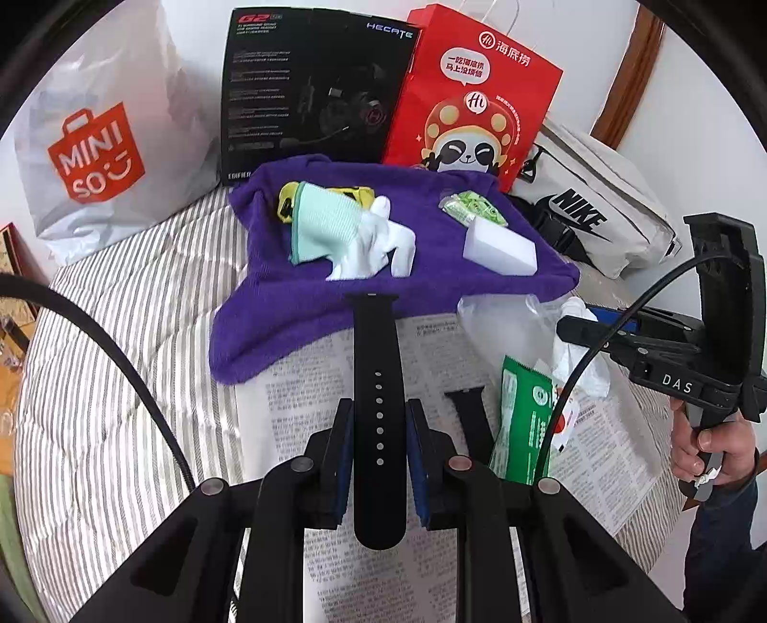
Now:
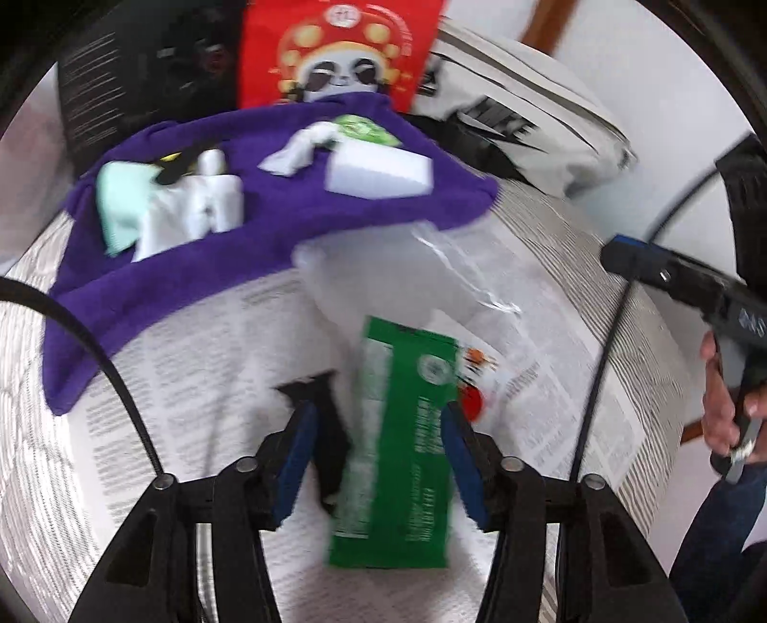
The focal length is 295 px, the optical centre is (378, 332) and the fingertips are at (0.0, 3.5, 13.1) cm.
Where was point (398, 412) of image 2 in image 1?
[520, 418]
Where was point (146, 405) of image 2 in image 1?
[339, 390]
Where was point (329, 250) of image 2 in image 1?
[479, 306]
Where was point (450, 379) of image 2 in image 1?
[547, 403]
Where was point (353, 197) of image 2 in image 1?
[483, 267]
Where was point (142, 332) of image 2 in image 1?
[331, 334]
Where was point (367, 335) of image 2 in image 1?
[503, 366]
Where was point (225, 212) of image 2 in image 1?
[406, 260]
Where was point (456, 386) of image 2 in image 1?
[550, 408]
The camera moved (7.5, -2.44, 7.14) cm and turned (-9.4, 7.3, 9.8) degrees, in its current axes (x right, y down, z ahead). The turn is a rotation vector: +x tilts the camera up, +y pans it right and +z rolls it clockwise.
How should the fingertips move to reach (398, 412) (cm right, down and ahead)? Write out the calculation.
Match in image 1: (520, 418)
Lens distortion: too large to triangulate
Estimated depth ≈ 13.8 cm
Right of the camera ≈ 1.0 cm
Down from the camera ≈ 3.9 cm
From the fingertips = (right, down, depth) − fingertips = (1.0, 3.9, 13.8) − (0.0, 3.5, 13.1) = (1.0, 0.4, 0.7) cm
If I closed now, would that point be between the fingertips? maybe
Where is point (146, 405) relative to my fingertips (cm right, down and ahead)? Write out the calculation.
Match in image 1: (339, 390)
Lens distortion: too large to triangulate
Estimated depth ≈ 11.4 cm
Right of the camera ≈ -12.1 cm
Down from the camera ≈ 3.8 cm
From the fingertips = (right, down, depth) − fingertips = (-12.1, 3.8, 11.4) − (0.0, 3.5, 13.1) = (-12.1, 0.3, -1.7) cm
If I closed now, would that point be between the fingertips? no
